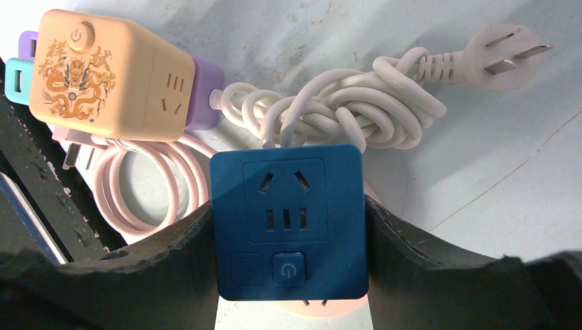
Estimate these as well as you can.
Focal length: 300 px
depth check: point <311, 179> vs point <550, 109>, which is farther
=> point <550, 109>
Compared with point <292, 27>, is point <290, 179> closer to the camera? Return a boolean.
=> true
Point <311, 179> to point <412, 31>, how far? Round it. Spell it out.
=> fourteen centimetres
